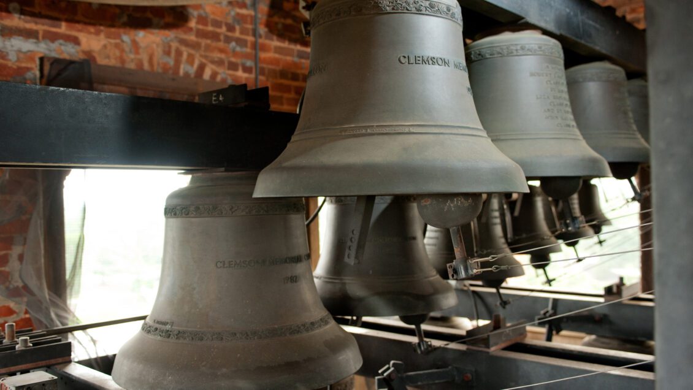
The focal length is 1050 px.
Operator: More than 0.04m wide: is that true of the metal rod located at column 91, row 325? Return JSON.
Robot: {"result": false}
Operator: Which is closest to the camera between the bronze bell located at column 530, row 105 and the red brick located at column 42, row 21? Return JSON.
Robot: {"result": "bronze bell"}
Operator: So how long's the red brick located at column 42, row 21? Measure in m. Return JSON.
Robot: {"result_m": 0.19}
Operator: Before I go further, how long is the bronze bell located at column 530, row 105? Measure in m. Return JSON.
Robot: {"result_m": 0.53}
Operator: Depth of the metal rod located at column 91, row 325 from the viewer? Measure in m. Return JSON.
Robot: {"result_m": 3.48}
